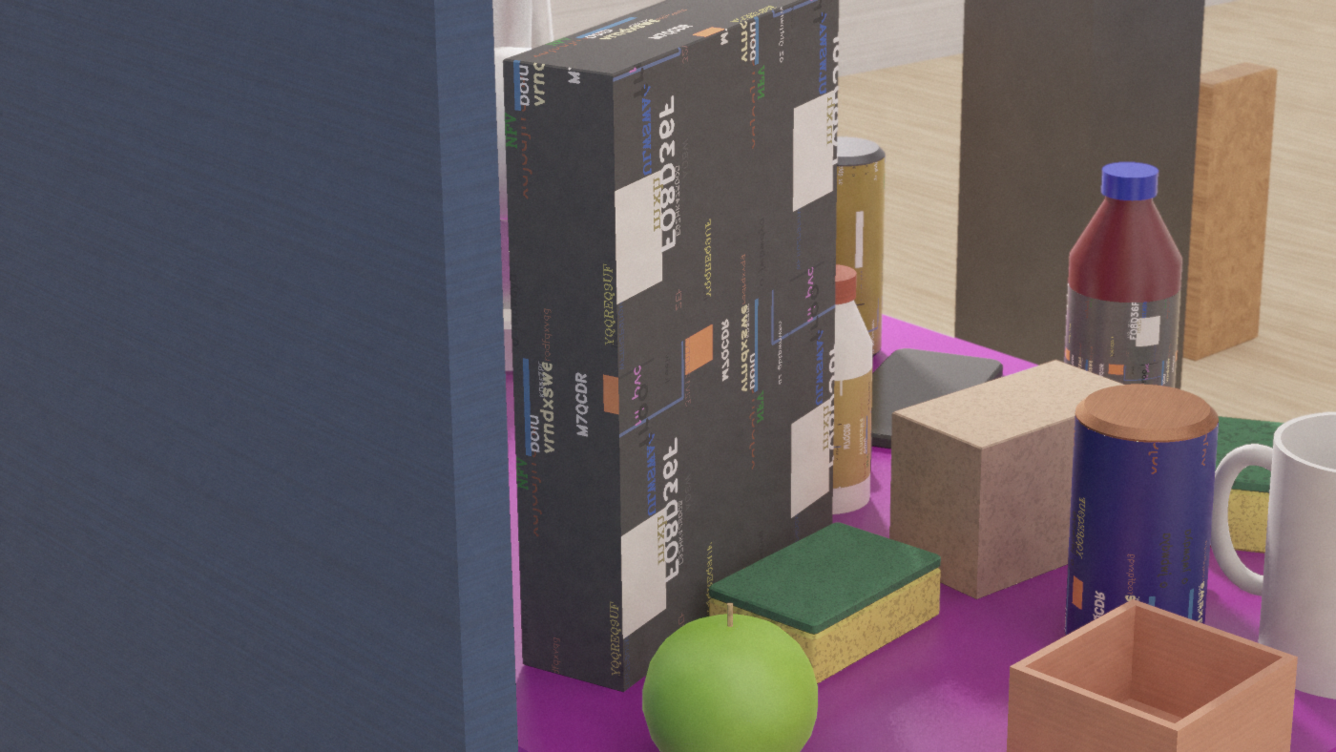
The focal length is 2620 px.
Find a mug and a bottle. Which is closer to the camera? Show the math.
Mug: at (1291, 545), depth ≈ 119.8 cm
Bottle: at (1125, 285), depth ≈ 143.0 cm
Compare the depths: 119.8 < 143.0
Answer: mug
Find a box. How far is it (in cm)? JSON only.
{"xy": [990, 476], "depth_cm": 129.0}
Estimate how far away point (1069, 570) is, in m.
1.248
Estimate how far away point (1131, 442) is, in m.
1.194
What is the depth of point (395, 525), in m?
0.787
